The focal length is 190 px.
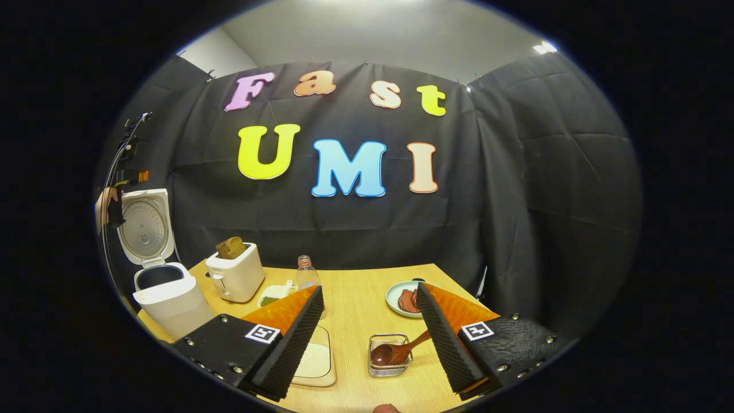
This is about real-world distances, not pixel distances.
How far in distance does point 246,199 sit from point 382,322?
2.578ft

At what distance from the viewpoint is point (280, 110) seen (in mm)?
715

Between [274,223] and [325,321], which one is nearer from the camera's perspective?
[325,321]

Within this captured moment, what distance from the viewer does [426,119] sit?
84.7cm

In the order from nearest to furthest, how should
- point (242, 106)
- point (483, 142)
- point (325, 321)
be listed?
point (325, 321)
point (242, 106)
point (483, 142)

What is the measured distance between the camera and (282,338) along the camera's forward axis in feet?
0.212

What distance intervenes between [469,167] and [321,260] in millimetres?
906

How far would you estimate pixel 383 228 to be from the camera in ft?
2.739

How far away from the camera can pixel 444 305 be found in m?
0.100

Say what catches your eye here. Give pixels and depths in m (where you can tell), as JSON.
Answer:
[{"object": "light wooden table", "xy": [355, 298], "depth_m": 0.515}, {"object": "small wire-and-glass chopstick holder", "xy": [390, 358]}]

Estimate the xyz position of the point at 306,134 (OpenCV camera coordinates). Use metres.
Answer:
(-0.283, -0.397, 0.755)

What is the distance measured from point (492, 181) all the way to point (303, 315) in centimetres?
99.0

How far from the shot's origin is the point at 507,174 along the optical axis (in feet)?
2.277

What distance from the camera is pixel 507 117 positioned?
2.105 ft

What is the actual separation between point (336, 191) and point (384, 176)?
0.226 metres

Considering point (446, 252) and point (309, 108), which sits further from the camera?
point (446, 252)

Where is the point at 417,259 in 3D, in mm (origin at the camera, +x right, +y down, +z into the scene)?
(251, 280, 872)

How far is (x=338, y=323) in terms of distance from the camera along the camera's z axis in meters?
0.390
